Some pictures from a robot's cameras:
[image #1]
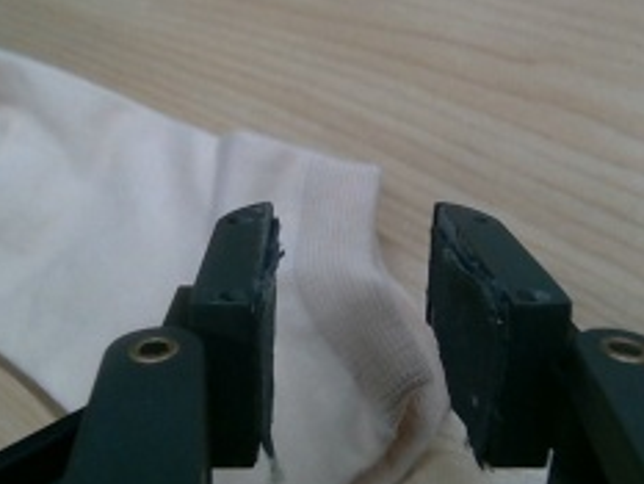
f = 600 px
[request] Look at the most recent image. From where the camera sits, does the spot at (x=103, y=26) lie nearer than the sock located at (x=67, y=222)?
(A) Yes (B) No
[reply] (B) No
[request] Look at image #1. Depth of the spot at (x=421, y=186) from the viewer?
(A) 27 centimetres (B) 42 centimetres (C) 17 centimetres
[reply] (C) 17 centimetres
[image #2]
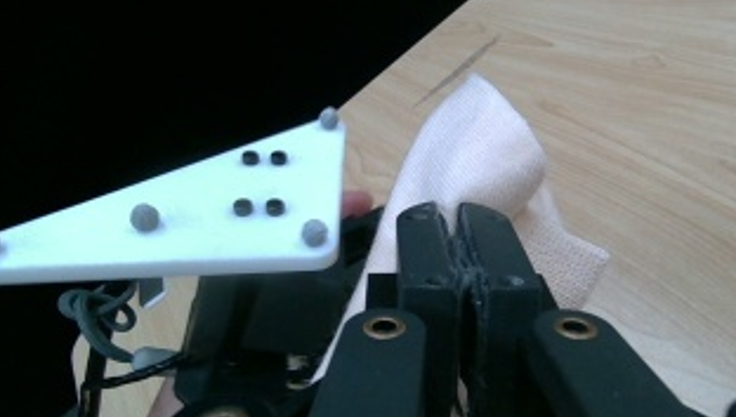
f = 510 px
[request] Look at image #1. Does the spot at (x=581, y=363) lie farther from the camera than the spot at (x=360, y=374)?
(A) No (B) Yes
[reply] (A) No
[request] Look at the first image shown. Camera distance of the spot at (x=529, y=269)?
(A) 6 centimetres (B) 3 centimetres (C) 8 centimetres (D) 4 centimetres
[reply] (C) 8 centimetres
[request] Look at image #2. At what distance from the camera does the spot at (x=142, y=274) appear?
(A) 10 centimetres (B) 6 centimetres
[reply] (A) 10 centimetres
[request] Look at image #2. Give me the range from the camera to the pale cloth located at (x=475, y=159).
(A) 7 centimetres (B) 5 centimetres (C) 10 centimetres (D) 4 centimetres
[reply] (C) 10 centimetres
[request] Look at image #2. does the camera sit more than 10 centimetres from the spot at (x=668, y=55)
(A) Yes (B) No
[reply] (A) Yes
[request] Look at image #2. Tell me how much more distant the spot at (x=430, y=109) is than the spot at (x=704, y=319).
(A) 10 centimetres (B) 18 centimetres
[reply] (B) 18 centimetres
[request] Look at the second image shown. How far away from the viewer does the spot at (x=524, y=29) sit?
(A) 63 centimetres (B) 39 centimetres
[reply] (B) 39 centimetres
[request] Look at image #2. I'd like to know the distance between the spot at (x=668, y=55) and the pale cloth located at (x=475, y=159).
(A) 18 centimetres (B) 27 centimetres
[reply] (B) 27 centimetres
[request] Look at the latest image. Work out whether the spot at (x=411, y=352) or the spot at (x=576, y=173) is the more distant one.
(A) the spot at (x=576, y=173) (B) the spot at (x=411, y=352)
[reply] (A) the spot at (x=576, y=173)
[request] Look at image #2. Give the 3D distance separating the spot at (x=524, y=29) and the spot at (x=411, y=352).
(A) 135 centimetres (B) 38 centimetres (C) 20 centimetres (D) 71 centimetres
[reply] (B) 38 centimetres
